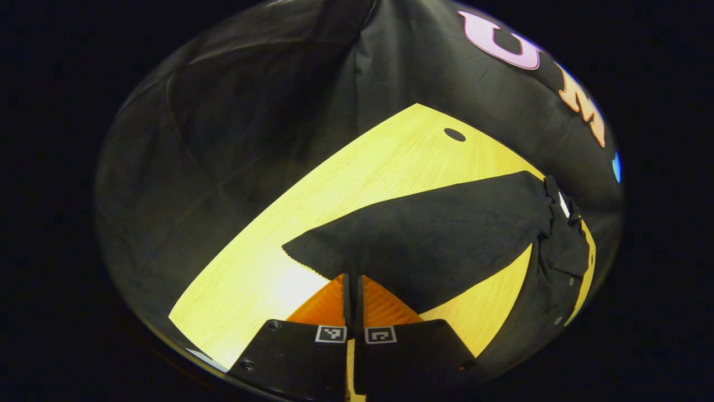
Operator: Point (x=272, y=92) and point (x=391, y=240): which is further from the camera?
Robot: point (x=272, y=92)
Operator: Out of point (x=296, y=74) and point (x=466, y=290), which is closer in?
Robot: point (x=466, y=290)
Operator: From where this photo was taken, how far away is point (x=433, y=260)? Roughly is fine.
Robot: 15 centimeters
